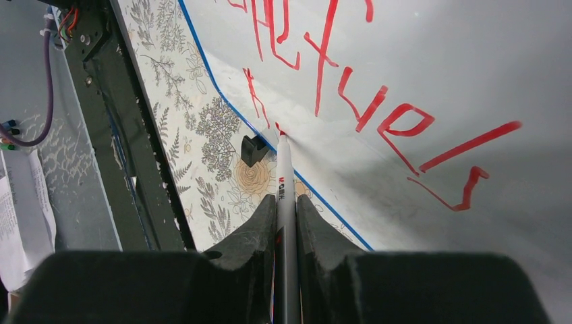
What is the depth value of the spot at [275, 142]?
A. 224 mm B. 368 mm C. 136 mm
A
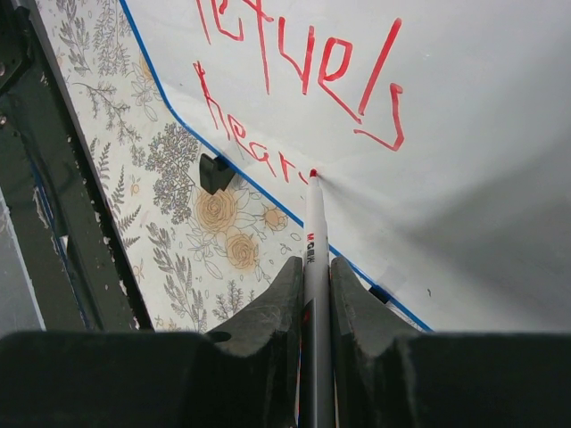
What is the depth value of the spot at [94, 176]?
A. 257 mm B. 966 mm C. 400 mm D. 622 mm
C
